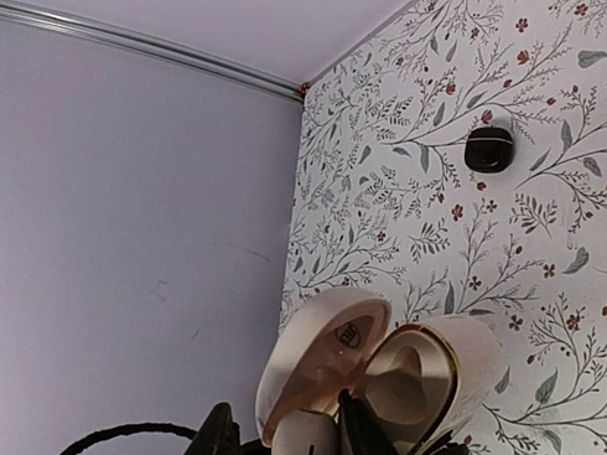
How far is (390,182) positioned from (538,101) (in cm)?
22.7

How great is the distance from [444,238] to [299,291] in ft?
1.042

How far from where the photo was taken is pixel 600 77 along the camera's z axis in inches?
11.26

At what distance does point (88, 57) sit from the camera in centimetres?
69.6

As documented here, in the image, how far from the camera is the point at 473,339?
0.087m

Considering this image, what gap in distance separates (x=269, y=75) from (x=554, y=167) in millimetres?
659

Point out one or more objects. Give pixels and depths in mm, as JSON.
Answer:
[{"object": "case", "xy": [442, 372], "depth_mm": 78}, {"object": "earbud", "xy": [306, 444], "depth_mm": 84}]

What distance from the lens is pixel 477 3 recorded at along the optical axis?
0.430 meters

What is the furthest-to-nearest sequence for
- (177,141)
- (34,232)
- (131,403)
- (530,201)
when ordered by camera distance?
1. (177,141)
2. (131,403)
3. (34,232)
4. (530,201)

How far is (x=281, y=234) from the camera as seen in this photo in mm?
850

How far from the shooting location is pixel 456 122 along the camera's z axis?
17.51 inches

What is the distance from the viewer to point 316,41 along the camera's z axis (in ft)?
2.360

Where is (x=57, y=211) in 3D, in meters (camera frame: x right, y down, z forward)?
(-0.423, -0.023, 0.644)

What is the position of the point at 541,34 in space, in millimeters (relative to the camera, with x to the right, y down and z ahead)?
(240, -187, 344)

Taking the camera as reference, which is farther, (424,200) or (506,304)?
(424,200)

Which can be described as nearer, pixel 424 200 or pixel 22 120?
pixel 424 200

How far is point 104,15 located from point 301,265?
59.4cm

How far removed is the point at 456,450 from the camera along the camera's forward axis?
0.349ft
